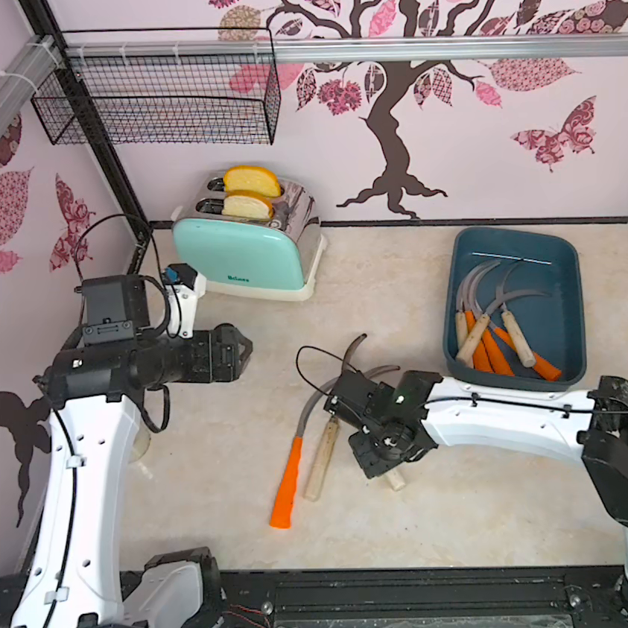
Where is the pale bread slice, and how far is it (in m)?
(248, 204), 0.993 m
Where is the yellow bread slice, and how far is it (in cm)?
(237, 177), 102.8 cm
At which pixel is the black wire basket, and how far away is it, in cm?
(78, 101), 99.8 cm
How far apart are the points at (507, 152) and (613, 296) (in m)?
0.373
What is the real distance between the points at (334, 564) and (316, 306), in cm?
47.2
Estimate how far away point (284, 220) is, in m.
1.048
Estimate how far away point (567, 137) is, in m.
1.135
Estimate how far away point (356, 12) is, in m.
0.918
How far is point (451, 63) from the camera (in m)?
0.999
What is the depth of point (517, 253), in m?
1.153
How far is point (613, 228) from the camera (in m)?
1.243
